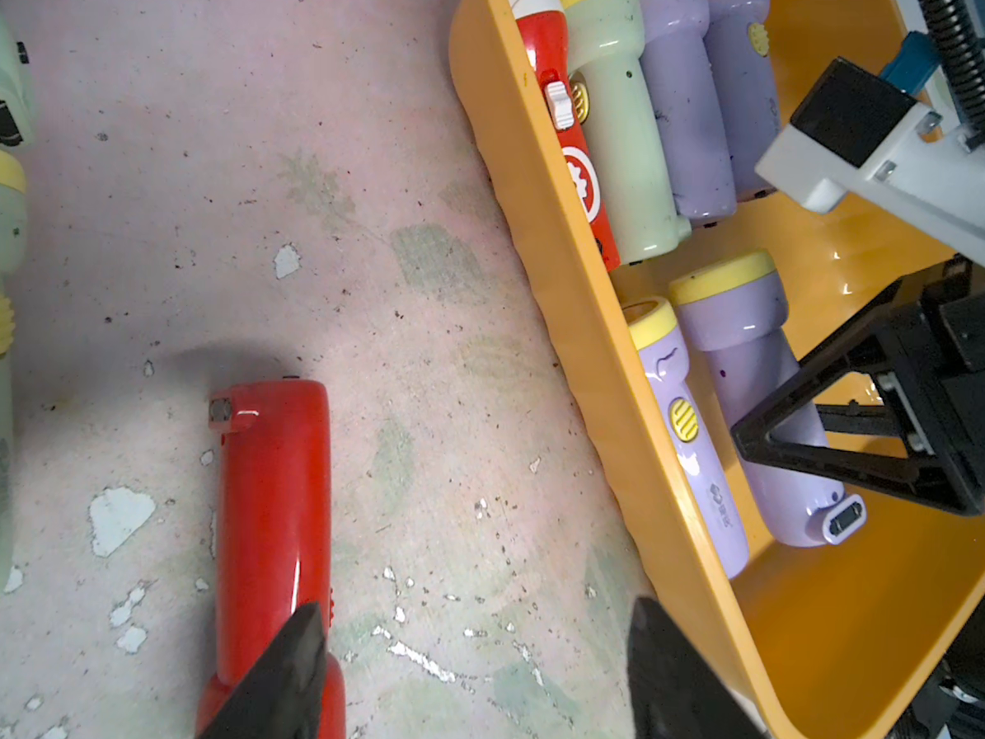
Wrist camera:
Estimate the camera's range to the red flashlight seen at [271, 417]. Answer: 0.179m
Where do I need to move, side to side and up and down, to be pointing at the shallow yellow plastic tray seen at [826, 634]? Answer: 0.168m right; 0.168m down
Tell me the along-axis distance from the gripper's tips to the shallow yellow plastic tray. Answer: 0.104m
